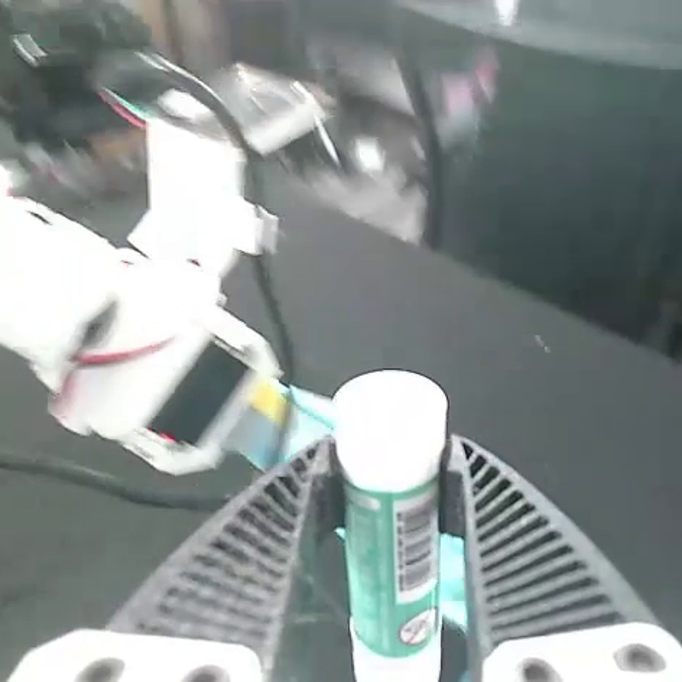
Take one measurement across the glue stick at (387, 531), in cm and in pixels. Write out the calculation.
Actual size ≈ 1.9 cm
Opposite edges: (344, 531), (439, 531)
Apparent size = 439 − 344 = 95 px
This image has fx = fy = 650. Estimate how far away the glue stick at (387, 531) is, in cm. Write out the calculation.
Depth = focal length × actual size ÷ apparent size = 650 × 1.9 ÷ 95 = 13.0 cm
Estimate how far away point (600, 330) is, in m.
0.53
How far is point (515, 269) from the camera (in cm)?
84.1
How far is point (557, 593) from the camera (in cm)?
8.8
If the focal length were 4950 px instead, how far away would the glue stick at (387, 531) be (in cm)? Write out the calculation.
Depth = focal length × actual size ÷ apparent size = 4950 × 1.9 ÷ 95 = 99.0 cm
